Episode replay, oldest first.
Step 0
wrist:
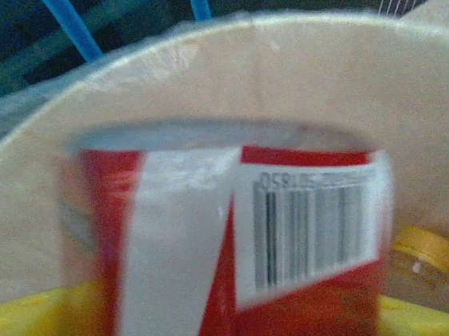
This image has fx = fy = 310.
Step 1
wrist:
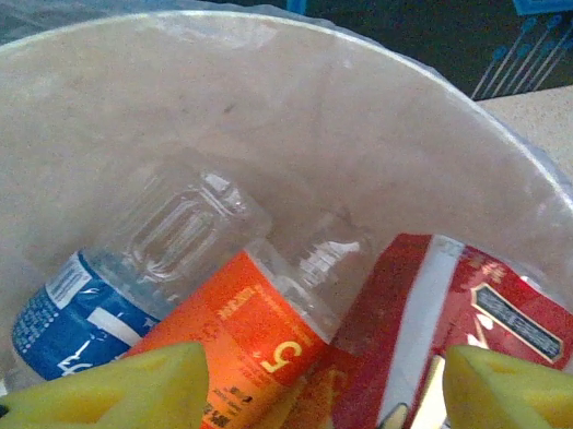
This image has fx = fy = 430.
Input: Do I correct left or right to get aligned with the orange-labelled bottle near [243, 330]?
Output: Looks like left.
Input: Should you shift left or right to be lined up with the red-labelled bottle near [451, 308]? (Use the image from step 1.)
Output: That's right.
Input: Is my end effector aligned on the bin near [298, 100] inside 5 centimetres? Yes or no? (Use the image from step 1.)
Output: Yes.
